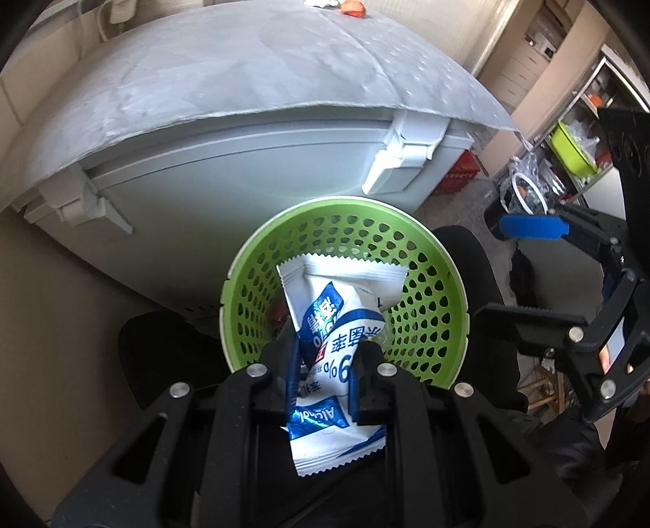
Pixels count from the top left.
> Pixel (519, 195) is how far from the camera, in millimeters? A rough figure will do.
794 mm
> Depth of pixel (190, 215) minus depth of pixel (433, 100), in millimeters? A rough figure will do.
96 mm
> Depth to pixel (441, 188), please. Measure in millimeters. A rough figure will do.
1008 mm
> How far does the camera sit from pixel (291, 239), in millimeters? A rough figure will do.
299 mm
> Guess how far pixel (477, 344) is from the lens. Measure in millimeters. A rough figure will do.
288 mm
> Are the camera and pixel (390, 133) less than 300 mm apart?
yes
